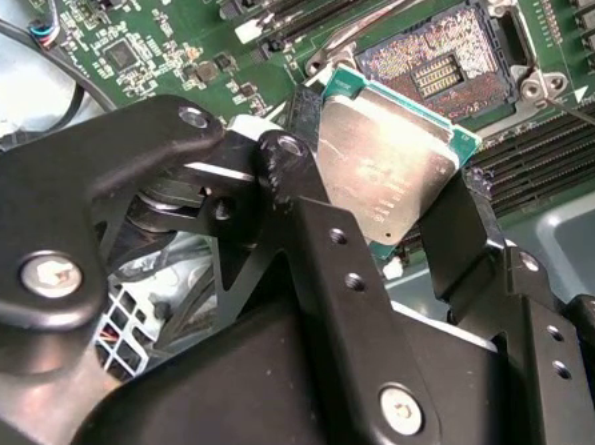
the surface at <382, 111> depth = 143 mm
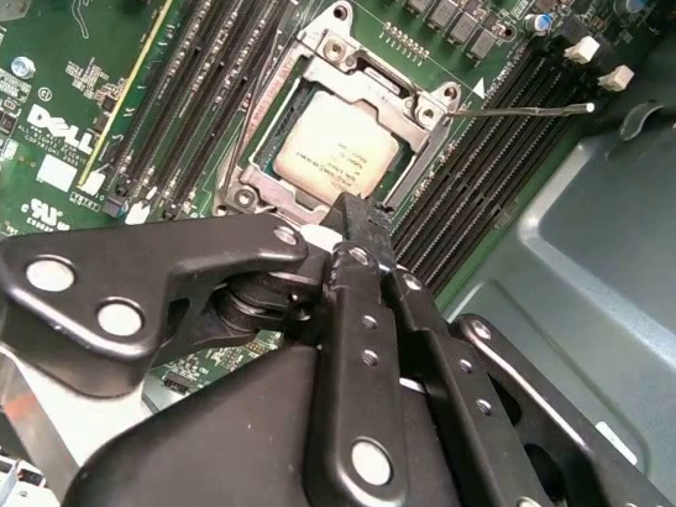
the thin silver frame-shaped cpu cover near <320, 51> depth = 189 mm
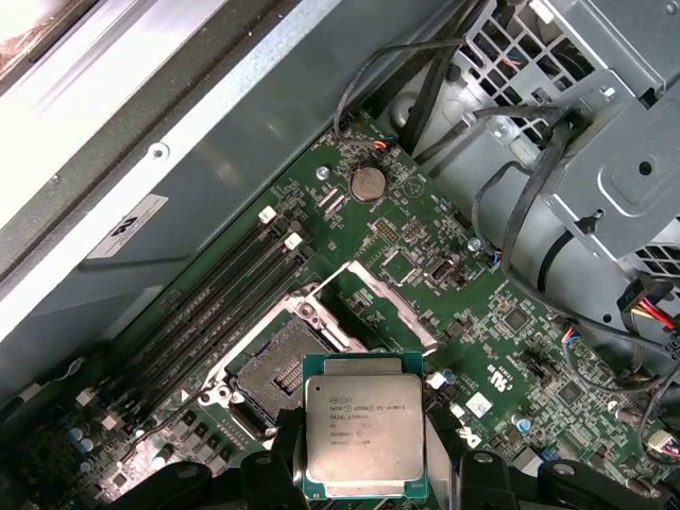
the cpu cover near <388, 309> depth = 255 mm
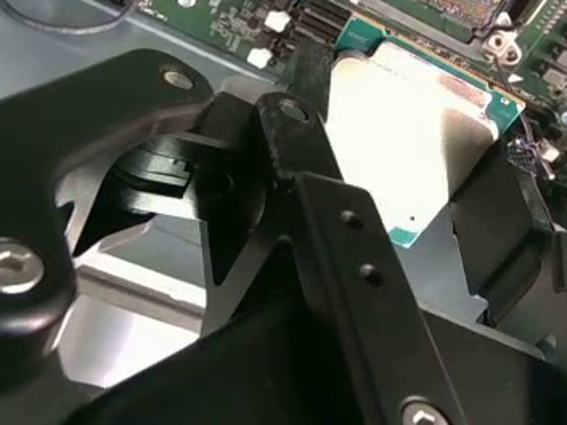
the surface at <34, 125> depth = 86 mm
